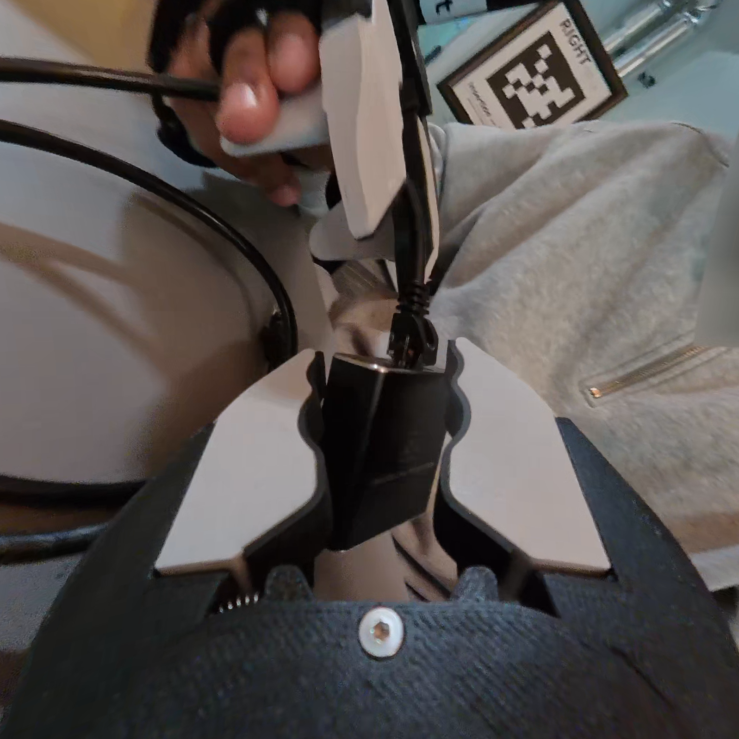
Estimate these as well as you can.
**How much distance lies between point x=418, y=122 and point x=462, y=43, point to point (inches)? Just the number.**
126.7

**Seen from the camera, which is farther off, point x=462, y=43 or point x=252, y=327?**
point x=462, y=43

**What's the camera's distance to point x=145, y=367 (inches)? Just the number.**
5.5

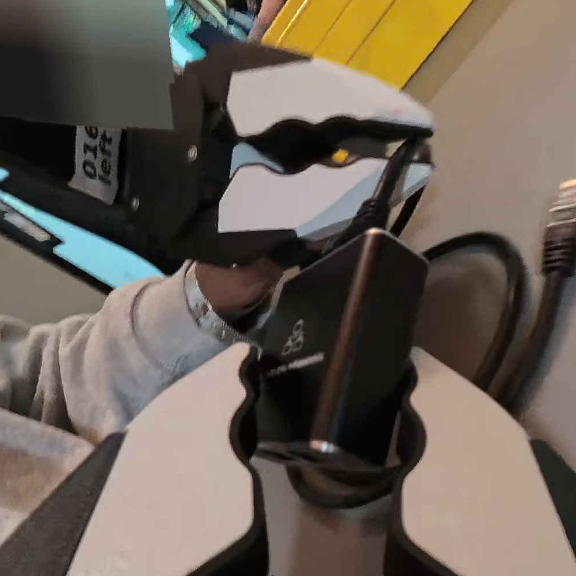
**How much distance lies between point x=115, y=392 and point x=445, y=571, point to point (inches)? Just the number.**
14.6

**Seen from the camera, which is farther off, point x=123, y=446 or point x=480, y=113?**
point x=480, y=113

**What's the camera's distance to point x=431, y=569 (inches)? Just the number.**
2.4

